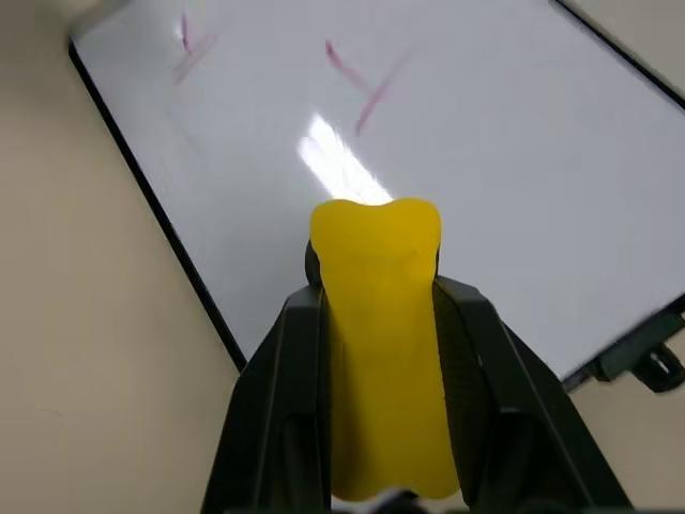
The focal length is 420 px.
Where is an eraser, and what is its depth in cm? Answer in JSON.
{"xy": [381, 322], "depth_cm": 9.0}
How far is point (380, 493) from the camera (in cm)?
8.2
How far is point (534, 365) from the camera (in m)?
0.067
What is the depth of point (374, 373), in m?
0.086
